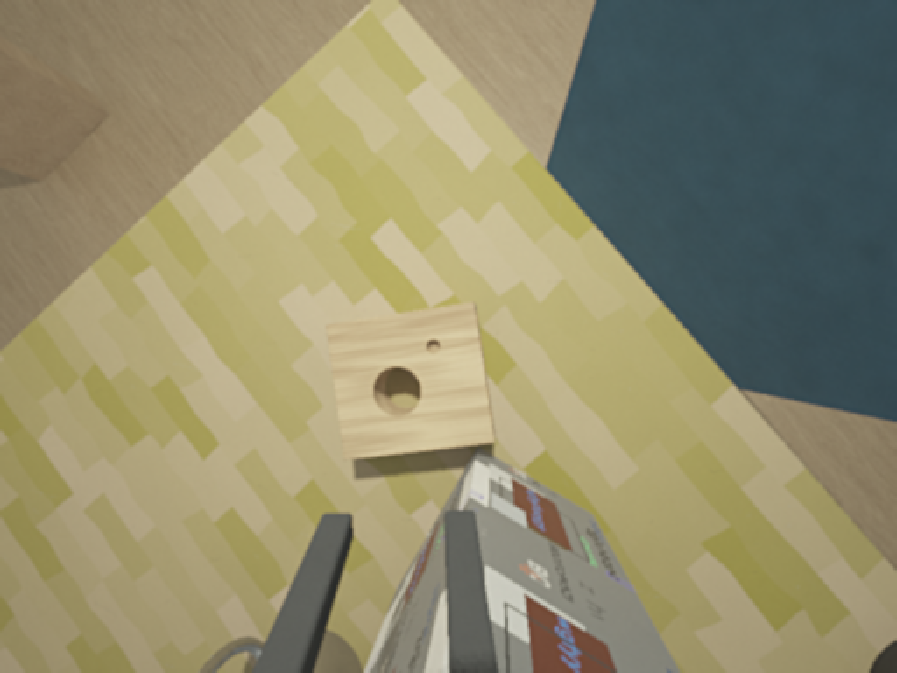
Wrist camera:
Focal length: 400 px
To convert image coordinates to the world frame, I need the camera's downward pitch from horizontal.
83 deg.
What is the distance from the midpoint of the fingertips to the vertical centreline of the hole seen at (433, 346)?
57 mm.
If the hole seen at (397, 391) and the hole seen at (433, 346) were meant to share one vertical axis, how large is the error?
43 mm.
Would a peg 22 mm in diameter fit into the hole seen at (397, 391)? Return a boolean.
True
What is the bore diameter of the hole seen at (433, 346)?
11 mm.
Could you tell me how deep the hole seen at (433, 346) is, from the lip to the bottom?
8 mm.
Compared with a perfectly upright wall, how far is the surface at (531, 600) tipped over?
0 deg.
